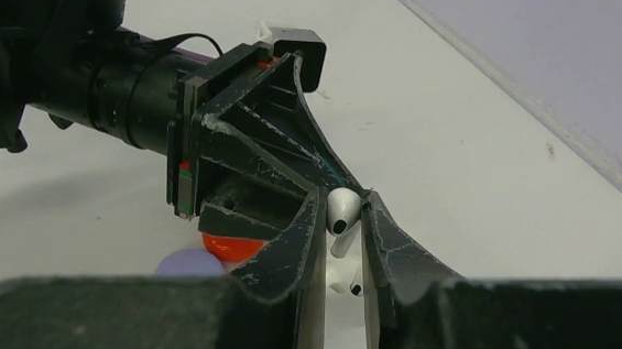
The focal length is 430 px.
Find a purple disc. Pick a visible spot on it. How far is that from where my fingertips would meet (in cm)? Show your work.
Where the fingertips would meet: at (345, 198), depth: about 14.9 cm
Purple disc: at (181, 263), depth: about 29.9 cm
Ahead = object depth - fingertip depth = 29.9 - 14.9 = 15.0 cm
Right of the fingertips: about -11.7 cm
Down from the fingertips: about 6.3 cm
Straight-line distance = sqrt(ahead^2 + right^2 + down^2) = sqrt(15.0^2 + (-11.7)^2 + 6.3^2) = 20.0 cm
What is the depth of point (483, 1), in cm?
60.5
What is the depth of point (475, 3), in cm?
61.8
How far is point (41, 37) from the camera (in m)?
0.200
